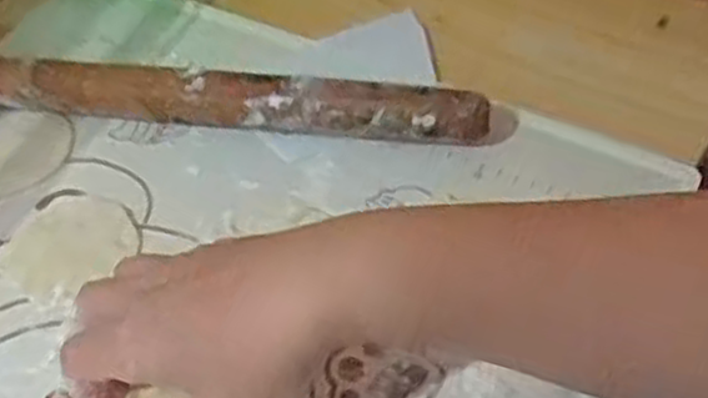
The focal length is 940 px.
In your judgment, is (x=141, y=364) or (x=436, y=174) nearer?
(x=141, y=364)

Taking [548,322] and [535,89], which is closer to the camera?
[548,322]

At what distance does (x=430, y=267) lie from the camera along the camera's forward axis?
33.9cm

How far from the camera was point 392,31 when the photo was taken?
1.727 feet

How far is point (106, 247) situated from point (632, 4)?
0.32 meters

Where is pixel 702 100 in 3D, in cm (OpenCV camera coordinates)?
(18.3, -5.2, 49.3)

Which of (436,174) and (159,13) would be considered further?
(159,13)

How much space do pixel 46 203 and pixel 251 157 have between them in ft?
0.36

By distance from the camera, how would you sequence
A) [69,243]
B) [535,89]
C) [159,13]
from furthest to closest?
[159,13], [535,89], [69,243]

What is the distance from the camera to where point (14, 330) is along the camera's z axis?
441mm

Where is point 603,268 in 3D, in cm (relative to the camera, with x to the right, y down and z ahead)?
(9.0, 2.5, 33.5)

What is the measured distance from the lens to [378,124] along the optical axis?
1.539ft

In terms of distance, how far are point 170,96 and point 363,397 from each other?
193mm

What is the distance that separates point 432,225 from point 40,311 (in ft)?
0.68

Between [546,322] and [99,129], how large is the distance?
0.28m

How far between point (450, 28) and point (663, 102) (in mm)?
127

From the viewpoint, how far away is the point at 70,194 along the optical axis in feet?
1.59

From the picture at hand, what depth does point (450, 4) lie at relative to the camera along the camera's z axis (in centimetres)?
55.2

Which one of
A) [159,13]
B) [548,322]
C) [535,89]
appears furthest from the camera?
[159,13]

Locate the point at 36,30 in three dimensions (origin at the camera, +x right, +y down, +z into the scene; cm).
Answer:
(-18.7, -9.9, 56.1)

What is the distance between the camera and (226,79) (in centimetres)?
49.5

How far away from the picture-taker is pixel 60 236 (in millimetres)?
462

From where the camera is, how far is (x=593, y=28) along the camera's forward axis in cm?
52.3
